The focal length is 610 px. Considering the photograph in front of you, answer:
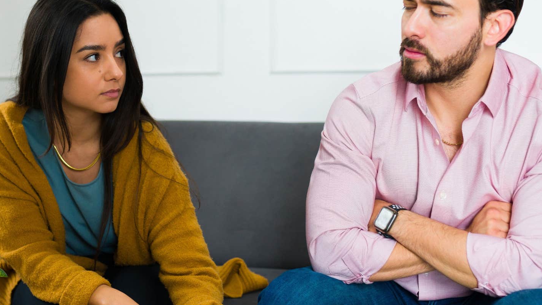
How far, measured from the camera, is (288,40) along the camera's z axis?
2.35 metres

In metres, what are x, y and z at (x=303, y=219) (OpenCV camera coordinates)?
(0.11, 0.22, 2.00)

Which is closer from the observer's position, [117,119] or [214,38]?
[117,119]

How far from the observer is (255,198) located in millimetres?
2045

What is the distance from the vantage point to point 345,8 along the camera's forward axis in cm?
229

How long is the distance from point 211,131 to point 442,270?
3.51 ft

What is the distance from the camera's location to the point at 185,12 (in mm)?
2433

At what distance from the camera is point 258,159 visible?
2075 millimetres

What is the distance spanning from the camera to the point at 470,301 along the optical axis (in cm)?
138

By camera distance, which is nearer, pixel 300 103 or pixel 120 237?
pixel 120 237

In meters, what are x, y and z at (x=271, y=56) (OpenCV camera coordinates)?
(0.00, -0.37, 2.36)

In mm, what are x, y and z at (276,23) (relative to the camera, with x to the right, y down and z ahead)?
(21, -497, 2346)

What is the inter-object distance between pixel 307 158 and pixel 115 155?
0.71m

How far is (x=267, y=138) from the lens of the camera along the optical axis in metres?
2.09

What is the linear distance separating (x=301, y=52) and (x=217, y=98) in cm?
39

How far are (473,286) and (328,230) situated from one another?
32 cm

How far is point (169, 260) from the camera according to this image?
4.75 ft

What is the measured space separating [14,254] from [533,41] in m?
1.82

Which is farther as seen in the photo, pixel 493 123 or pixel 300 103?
pixel 300 103

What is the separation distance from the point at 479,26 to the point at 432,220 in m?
0.50

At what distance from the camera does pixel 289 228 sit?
2012 millimetres
